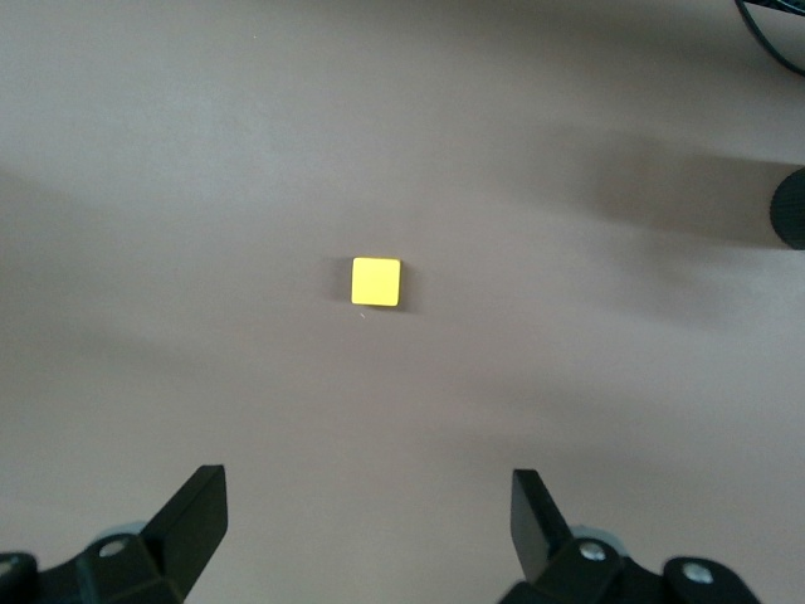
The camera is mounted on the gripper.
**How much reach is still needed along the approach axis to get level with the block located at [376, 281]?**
35 centimetres.

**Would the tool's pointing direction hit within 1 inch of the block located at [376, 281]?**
No.

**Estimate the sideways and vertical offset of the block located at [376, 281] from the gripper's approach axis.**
2 centimetres left and 4 centimetres up.

